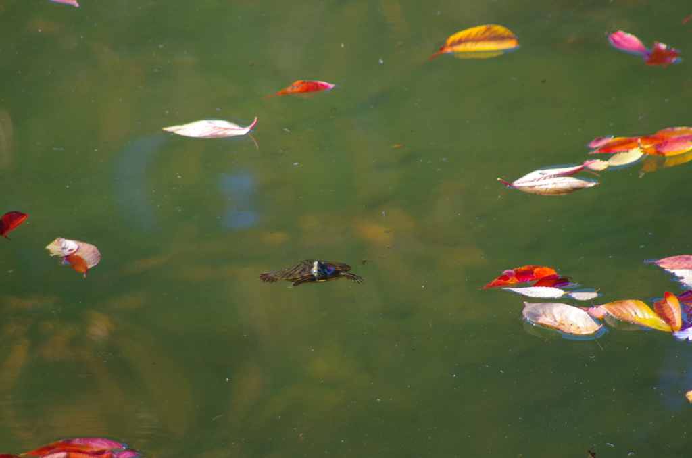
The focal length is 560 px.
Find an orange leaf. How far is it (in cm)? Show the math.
Position in the image: (480, 43)
Opposite edges: (428, 59), (516, 38)
Size in the image = sqrt((516 - 428)**2 + (59 - 38)**2) = 90 px
True size ~ 8.3 cm
Distance = focal length * true size / size in the image = 560 * 8.3 / 90 = 51.6 cm
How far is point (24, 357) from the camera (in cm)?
45.6
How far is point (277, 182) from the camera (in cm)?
50.4
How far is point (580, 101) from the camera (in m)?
0.51
